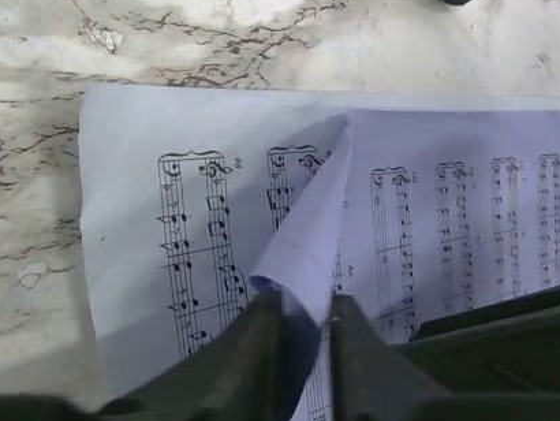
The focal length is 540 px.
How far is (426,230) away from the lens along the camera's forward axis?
0.230m

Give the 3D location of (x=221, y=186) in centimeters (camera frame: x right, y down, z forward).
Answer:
(-1.9, -0.8, 17.9)

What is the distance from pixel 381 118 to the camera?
216 millimetres

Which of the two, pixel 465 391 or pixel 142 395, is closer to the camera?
pixel 142 395

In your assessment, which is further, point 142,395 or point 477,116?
point 477,116

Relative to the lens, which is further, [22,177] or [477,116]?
[477,116]

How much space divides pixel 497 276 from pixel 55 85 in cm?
20.9

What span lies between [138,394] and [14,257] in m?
0.082

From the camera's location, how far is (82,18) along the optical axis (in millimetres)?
156

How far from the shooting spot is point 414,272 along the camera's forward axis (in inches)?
8.88

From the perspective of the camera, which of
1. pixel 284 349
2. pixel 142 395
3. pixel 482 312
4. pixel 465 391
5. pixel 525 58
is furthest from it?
pixel 525 58

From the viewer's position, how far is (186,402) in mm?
76

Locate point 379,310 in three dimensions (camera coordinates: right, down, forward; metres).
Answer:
(0.040, 0.041, 0.214)

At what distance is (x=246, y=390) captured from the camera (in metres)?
0.084

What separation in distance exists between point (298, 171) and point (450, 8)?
0.120 meters

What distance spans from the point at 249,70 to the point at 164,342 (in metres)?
0.094

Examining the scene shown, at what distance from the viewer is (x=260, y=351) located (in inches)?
3.99

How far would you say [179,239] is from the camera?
0.171 m

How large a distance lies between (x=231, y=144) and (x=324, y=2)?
69 millimetres

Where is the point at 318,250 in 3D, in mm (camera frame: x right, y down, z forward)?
(11, 11, 149)

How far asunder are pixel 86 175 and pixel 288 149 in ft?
0.228

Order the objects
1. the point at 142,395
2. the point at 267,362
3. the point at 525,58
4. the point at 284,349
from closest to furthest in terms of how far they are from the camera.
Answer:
the point at 142,395, the point at 267,362, the point at 284,349, the point at 525,58

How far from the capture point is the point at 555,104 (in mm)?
300
